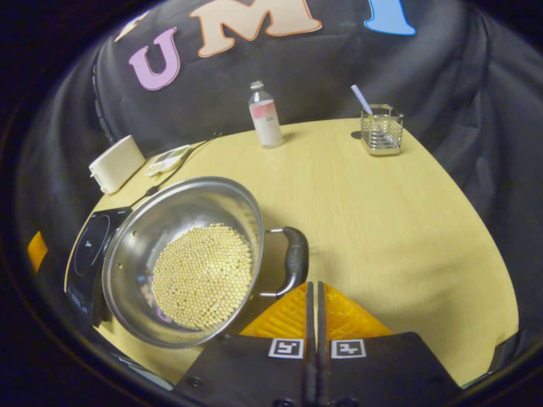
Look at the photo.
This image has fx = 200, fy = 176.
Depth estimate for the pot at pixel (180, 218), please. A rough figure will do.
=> 0.32 m
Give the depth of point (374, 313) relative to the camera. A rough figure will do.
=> 0.16 m
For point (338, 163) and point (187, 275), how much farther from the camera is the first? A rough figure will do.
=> 0.11 m
